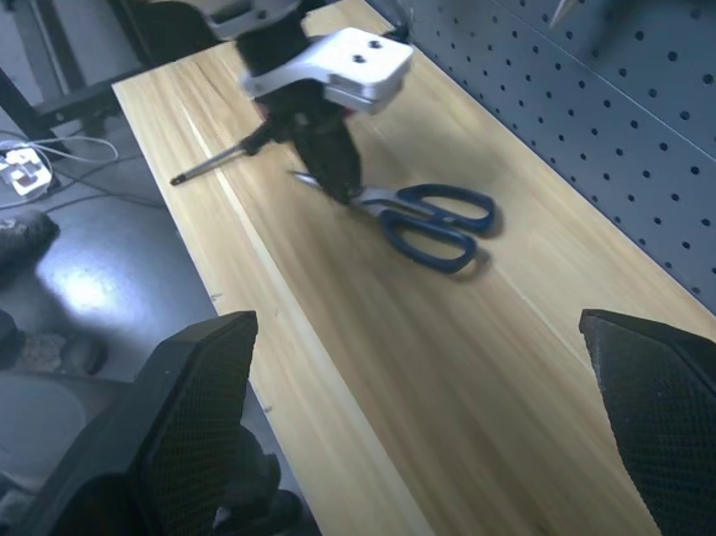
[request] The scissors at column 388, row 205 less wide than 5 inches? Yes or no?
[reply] yes
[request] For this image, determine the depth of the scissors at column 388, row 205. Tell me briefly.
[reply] 15.6 inches or so.
